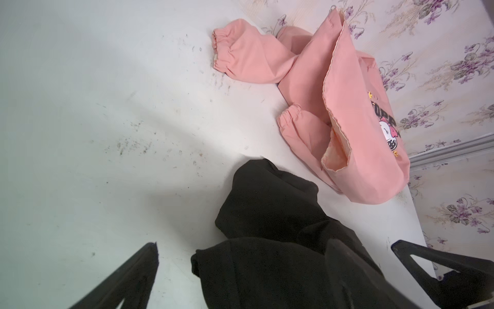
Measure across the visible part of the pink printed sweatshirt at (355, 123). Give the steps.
Actual size ≈ 43.3 cm
Endpoints: (274, 36), (408, 179)
Size in the image = sqrt((408 - 274)^2 + (179 - 36)^2) = 196 px
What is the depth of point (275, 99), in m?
0.383
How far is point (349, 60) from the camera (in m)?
0.337
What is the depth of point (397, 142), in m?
0.408
